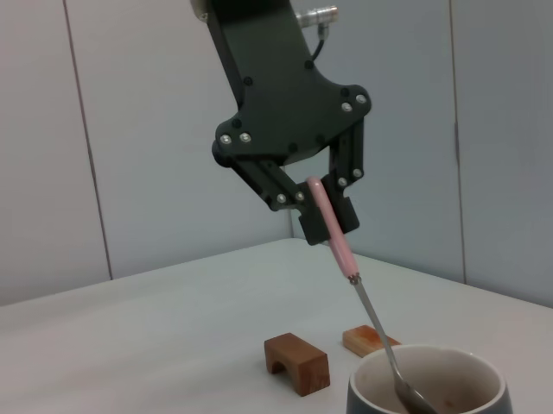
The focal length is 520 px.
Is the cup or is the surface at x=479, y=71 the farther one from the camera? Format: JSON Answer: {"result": "surface at x=479, y=71"}
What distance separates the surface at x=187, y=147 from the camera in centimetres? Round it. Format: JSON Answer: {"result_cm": 88}
